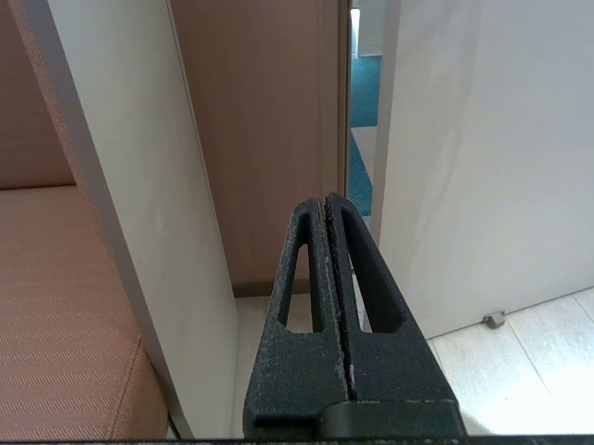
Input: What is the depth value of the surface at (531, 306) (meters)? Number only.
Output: 0.985
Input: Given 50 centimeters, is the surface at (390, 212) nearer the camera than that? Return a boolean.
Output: false
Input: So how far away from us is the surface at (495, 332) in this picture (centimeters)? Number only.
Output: 94.3
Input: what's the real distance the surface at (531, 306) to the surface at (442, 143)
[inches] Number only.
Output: 23.4
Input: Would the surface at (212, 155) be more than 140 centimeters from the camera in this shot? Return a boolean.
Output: false
